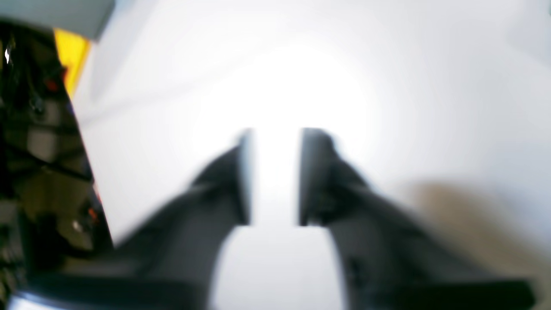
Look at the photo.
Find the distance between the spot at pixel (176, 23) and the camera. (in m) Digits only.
0.376
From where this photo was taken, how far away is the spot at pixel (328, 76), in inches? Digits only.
9.3
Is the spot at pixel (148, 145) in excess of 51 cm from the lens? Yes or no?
No
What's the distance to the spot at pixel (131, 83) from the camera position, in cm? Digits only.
44.0
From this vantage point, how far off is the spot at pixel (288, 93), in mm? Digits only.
260
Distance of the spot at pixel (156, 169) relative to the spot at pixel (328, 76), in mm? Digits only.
304
